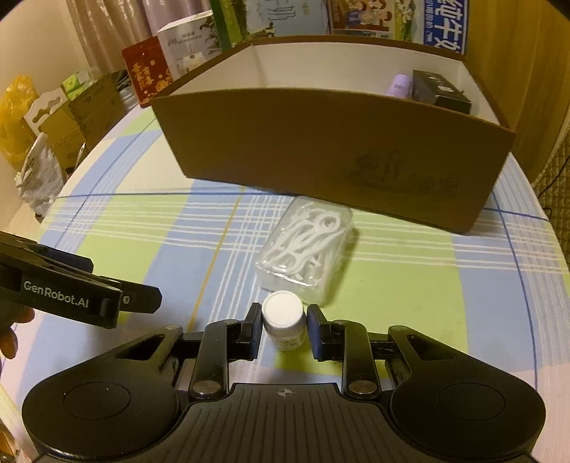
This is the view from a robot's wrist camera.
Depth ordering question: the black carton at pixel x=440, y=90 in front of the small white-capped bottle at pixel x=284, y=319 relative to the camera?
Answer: no
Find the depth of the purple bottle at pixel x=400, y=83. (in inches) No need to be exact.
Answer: about 12 inches
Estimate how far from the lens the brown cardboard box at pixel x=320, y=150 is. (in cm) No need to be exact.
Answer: about 21 centimetres
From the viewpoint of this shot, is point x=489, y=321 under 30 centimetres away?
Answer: yes
